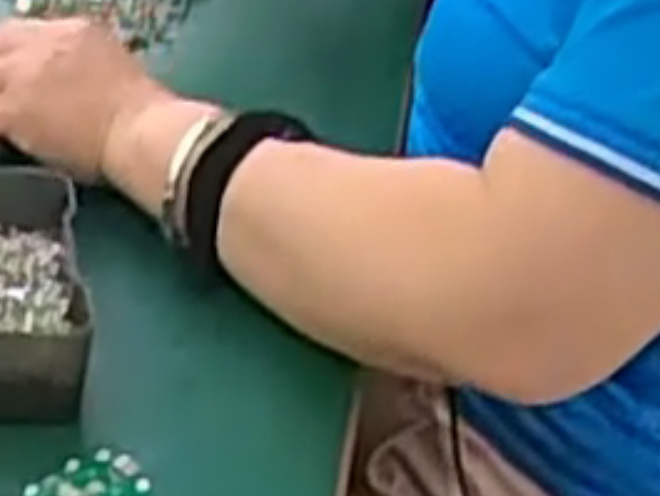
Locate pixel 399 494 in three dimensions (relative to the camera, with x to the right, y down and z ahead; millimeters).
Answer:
(35, 126, 865)

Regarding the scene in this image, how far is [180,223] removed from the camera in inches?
29.56

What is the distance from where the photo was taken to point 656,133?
0.642 metres

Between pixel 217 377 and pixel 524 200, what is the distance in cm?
14.3

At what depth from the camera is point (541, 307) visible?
0.663 metres

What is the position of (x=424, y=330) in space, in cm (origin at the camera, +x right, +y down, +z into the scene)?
(3.6, 3.2, 66.4)

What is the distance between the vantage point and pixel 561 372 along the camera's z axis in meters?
0.672

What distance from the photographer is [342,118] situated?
1030 millimetres

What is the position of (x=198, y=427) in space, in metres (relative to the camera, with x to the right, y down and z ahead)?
(-0.053, 0.072, 0.673)

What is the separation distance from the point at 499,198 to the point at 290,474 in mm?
135

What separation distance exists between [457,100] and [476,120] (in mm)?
14

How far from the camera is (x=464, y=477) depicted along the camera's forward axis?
851mm

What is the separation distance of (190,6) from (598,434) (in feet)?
1.163

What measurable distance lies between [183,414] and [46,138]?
0.162 meters

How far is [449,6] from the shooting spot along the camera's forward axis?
83.0 cm

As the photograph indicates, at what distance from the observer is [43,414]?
2.171 feet

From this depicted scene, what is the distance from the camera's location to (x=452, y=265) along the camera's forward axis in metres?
0.662
